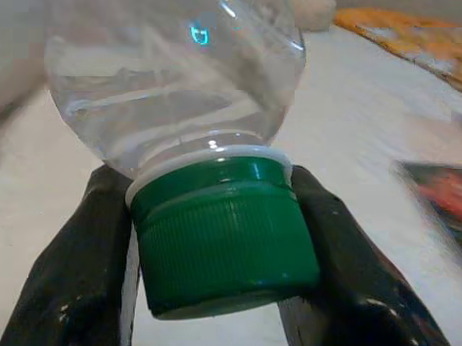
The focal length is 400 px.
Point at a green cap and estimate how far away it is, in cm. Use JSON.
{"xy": [226, 246], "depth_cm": 5.9}
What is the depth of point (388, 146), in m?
0.556
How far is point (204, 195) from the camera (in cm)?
6.3
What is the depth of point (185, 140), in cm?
8.0
